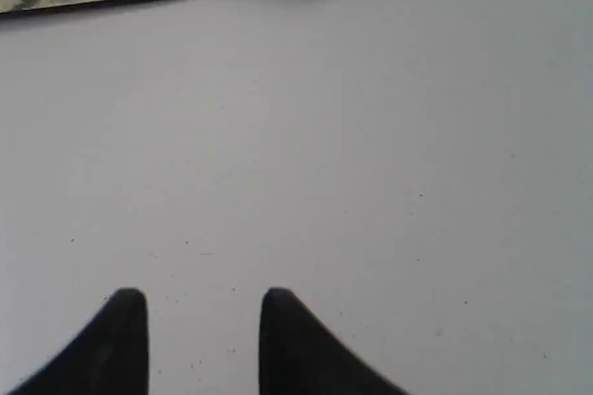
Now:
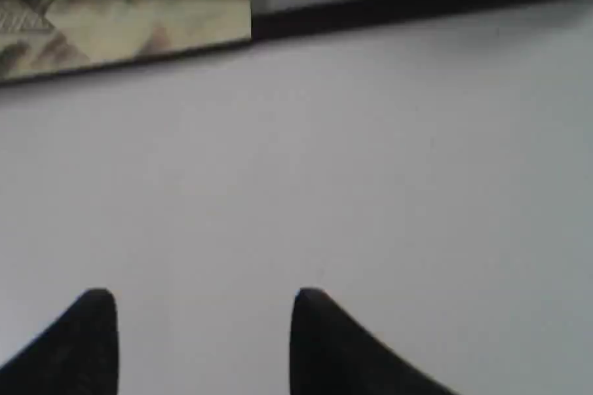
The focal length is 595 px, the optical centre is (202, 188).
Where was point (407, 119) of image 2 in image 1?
[268, 30]
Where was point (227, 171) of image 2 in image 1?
[166, 57]
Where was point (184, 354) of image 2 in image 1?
[136, 147]
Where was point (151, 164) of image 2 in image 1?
[121, 54]
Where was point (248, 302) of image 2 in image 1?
[175, 120]
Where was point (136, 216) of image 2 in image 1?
[110, 80]
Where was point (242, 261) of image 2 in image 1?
[173, 100]
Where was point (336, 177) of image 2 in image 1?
[228, 59]
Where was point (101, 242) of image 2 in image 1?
[88, 93]
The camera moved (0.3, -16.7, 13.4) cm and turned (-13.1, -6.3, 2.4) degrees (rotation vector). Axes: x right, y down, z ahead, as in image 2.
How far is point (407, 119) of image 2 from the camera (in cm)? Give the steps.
In image 1: (268, 30)
Lens distortion: small
With the camera's turn undone = (268, 30) rotated by (13.1, 6.3, -2.4) degrees = (335, -137)
Disparity in y = -137 − 119 = -256 px
Pixels from centre = -137 − 188 = -325 px
Depth = (focal length × move down − pixels from centre × move ahead) / disparity = (595 × (-16.7) − (-325) × 13.4) / (-256) = (-9936.5 − (-4355)) / (-256) = -5581.5 / (-256) = 21.8 cm
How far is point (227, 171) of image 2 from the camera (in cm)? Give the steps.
In image 1: (166, 57)
Lens distortion: small
With the camera's turn undone = (166, 57) rotated by (13.1, 6.3, -2.4) degrees = (223, -95)
Disparity in y = -95 − 171 = -266 px
Pixels from centre = -95 − 188 = -283 px
Depth = (focal length × move down − pixels from centre × move ahead) / disparity = (595 × (-16.7) − (-283) × 13.4) / (-266) = (-9936.5 − (-3792.2)) / (-266) = -6144.3 / (-266) = 23.1 cm
